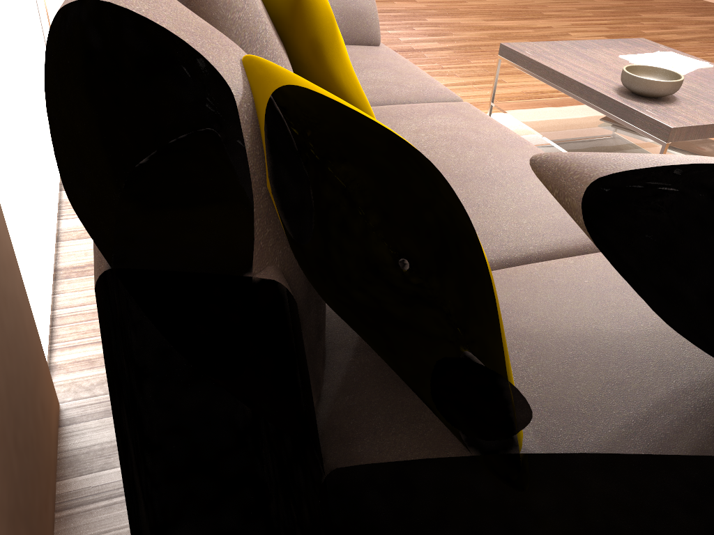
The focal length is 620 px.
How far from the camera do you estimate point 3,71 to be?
1797 millimetres

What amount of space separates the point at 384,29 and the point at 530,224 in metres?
4.47

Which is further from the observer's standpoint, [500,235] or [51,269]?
[51,269]

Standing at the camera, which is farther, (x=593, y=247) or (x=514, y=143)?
(x=514, y=143)

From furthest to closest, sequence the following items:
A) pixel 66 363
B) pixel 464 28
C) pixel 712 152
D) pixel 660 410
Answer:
1. pixel 464 28
2. pixel 712 152
3. pixel 66 363
4. pixel 660 410

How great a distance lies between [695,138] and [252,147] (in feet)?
6.06

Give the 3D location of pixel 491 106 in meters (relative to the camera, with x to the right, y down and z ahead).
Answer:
(0.67, -0.81, 3.09)

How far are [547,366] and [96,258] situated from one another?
723 millimetres

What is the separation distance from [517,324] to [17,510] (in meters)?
0.94

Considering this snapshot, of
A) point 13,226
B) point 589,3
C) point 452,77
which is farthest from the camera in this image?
point 589,3

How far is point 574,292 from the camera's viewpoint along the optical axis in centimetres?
120

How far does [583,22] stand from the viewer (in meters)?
6.20

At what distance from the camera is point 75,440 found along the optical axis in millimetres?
1547

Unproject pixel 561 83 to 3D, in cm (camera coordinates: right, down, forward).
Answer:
(85, -76, 257)

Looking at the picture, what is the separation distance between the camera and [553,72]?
103 inches

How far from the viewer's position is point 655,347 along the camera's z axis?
1053 mm

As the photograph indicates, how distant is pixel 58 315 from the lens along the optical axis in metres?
1.95

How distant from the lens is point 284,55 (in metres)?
1.60

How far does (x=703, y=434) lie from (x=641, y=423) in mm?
87

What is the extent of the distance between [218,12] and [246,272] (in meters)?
0.69

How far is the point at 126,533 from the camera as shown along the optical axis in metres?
1.35

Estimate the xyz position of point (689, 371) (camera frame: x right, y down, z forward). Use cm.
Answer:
(54, 17, 101)

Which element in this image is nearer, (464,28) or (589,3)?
(464,28)
